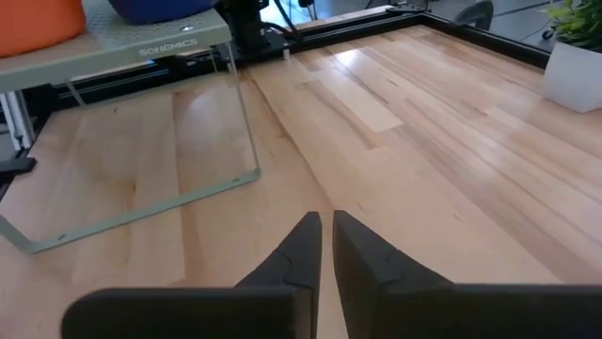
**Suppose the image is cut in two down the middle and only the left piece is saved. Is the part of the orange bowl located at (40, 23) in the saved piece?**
yes

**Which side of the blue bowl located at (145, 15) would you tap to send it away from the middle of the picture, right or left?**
right

